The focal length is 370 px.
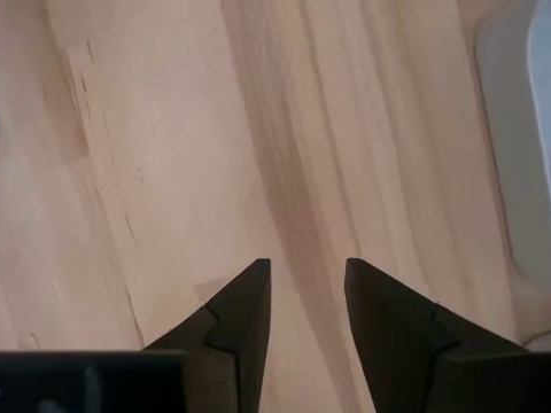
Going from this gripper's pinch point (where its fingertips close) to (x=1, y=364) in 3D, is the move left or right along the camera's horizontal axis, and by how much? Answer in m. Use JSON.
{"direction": "left", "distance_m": 0.037}

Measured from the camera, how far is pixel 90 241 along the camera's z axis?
25.9 cm

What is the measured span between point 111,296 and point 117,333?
2.7 cm

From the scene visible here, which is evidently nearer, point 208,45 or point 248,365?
point 248,365

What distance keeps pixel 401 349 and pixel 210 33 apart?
0.752ft

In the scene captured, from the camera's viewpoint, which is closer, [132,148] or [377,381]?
[377,381]

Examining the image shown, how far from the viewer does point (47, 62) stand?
0.249 meters

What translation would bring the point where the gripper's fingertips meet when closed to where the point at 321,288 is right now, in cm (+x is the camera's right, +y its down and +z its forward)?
(2.0, 3.6, 14.3)

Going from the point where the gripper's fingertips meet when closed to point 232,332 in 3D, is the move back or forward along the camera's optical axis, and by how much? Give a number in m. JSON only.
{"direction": "back", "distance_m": 0.045}

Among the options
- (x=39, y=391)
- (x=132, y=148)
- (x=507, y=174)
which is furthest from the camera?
(x=132, y=148)

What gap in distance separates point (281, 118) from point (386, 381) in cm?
19.0

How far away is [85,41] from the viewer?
0.246 metres

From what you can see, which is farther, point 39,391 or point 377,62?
point 377,62

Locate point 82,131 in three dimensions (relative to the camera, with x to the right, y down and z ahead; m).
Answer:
(-0.131, -0.051, 0.252)

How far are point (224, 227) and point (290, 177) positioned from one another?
0.056m

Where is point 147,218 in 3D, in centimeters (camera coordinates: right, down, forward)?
(-8.8, 0.8, 25.5)

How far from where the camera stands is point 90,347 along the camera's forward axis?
0.267 m

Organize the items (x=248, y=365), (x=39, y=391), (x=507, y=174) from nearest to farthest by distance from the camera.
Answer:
1. (x=39, y=391)
2. (x=248, y=365)
3. (x=507, y=174)

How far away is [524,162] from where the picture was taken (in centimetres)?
19.9

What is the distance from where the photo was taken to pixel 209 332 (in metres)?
0.063

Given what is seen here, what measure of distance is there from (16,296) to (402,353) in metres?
0.290

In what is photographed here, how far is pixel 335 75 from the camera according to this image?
0.238 metres

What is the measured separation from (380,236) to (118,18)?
0.224 m

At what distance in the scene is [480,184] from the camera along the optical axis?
0.238m

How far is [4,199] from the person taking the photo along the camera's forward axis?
26.0 centimetres

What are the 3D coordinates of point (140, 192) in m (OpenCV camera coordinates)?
(-0.092, -0.010, 0.254)

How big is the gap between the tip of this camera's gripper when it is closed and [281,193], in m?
0.142
